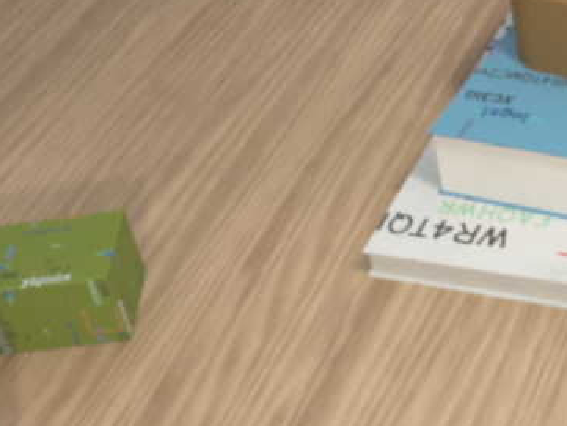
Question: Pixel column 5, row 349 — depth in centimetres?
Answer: Approx. 56.4 cm.

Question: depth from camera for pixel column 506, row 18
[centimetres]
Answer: Approx. 66.5 cm.

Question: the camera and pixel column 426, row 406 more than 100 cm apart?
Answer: No.

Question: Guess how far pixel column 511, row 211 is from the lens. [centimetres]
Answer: Approx. 54.7 cm.

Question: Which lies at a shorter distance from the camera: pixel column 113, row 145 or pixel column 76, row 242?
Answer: Pixel column 76, row 242.

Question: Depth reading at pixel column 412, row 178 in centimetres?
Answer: Approx. 57.9 cm.

